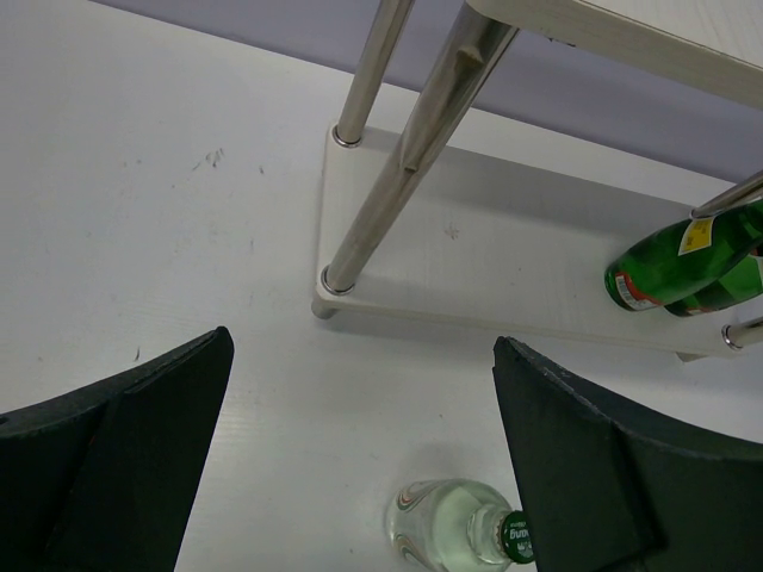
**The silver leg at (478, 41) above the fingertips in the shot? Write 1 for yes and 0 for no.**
1

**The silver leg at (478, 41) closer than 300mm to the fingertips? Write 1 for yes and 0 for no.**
1

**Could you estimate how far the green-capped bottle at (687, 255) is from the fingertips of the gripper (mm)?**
387mm

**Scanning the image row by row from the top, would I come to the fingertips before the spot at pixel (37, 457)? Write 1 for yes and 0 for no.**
1

